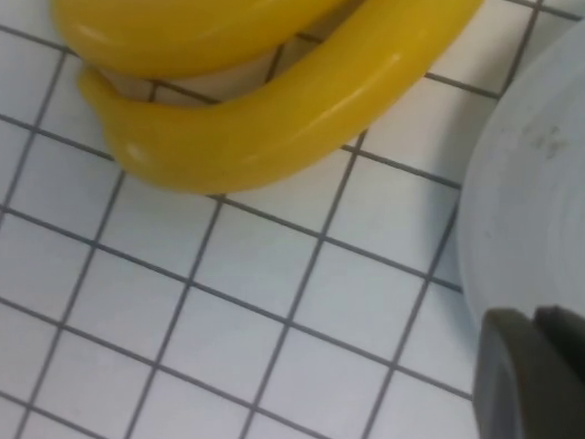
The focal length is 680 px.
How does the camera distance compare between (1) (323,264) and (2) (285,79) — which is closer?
(2) (285,79)

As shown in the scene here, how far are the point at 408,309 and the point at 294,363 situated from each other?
0.180 ft

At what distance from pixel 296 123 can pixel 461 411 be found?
5.44 inches

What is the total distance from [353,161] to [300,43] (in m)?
0.06

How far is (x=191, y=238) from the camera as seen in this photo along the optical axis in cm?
30.7

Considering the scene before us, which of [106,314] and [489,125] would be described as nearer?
[489,125]

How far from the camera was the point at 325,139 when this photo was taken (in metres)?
0.27

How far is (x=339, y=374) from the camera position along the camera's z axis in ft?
0.96

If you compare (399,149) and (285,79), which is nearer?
(285,79)

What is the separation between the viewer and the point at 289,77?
267mm

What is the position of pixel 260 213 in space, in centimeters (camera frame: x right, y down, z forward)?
(-1.4, -0.3, 30.4)

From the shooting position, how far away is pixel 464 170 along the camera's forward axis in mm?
290

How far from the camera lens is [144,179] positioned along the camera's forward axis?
0.920ft

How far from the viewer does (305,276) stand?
11.74 inches

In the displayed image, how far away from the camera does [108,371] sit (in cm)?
31.0

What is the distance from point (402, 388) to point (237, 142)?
0.12 meters

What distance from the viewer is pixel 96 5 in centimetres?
28.5

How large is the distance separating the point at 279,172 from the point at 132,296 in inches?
3.80

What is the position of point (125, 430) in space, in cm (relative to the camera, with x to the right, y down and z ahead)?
(-7.6, 9.7, 30.7)

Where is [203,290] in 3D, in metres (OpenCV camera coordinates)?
(-0.040, 0.032, 0.305)
